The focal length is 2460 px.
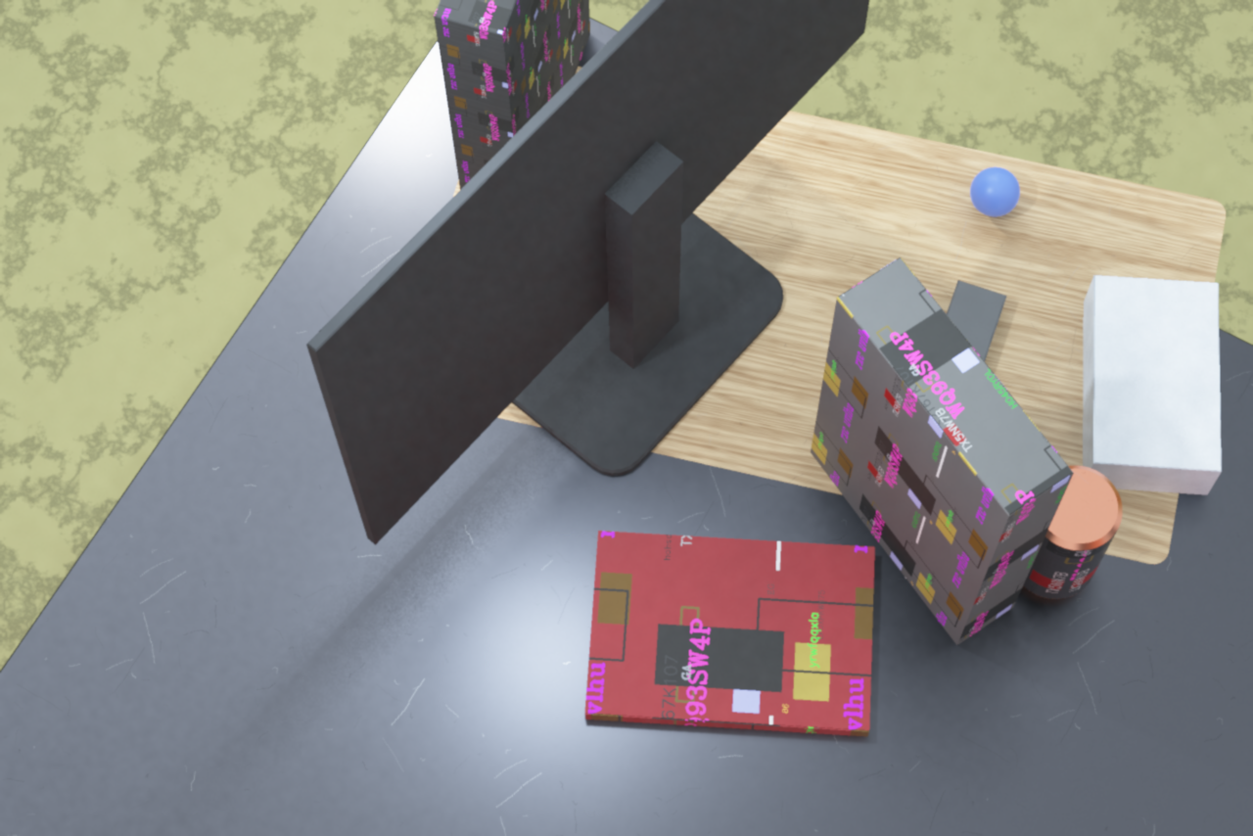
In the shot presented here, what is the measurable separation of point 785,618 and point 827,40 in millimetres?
446

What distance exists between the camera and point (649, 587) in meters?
1.880

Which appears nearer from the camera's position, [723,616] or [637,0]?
[723,616]

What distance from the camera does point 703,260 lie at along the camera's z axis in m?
1.989

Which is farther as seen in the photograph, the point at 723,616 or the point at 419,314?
the point at 723,616

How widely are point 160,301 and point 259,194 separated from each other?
0.557ft

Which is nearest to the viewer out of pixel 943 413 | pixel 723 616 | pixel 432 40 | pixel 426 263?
pixel 426 263

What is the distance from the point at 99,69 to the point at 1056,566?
149.9cm

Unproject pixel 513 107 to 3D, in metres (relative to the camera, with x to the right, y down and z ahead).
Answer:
(-0.086, -0.235, 1.861)

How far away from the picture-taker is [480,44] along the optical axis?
177.6 cm

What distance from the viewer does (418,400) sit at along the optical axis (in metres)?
1.680

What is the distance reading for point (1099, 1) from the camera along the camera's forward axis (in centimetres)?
289.5

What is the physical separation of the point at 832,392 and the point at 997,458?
0.666ft

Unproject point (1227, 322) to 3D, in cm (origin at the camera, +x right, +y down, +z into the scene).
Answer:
(66.8, -10.6, 273.8)

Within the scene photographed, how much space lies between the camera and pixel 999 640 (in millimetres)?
1877

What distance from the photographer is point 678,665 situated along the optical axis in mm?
1856

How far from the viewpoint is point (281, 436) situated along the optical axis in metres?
1.945
